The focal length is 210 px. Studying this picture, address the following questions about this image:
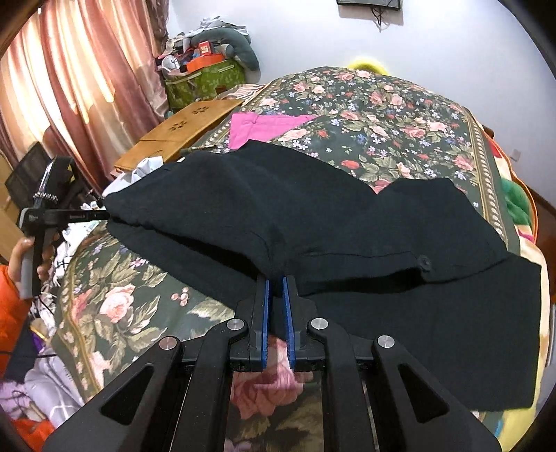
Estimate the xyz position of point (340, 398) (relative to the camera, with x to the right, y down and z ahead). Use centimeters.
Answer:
(1.8, 4.5, 4.2)

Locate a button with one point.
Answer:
(424,262)

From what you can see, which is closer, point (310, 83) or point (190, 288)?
point (190, 288)

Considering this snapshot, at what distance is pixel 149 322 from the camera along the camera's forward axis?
115 mm

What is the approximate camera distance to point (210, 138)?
52.0 cm

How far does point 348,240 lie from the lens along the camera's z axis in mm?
149

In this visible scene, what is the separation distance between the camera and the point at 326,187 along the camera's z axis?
0.756 feet

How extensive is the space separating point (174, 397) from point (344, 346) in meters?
0.059

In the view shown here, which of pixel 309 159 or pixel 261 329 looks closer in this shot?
pixel 261 329

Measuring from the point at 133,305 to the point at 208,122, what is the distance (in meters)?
0.721

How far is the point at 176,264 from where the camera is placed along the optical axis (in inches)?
5.68

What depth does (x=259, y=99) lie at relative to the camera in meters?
0.617

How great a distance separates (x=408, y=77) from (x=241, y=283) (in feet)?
5.174

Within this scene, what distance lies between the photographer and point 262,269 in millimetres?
120

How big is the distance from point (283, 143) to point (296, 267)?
28.3 cm

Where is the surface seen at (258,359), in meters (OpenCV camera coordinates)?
(-0.004, 0.043, 0.062)

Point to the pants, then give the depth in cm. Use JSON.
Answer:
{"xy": [312, 223], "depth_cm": 16.2}

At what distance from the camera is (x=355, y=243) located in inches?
5.75

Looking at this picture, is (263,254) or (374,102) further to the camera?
(374,102)
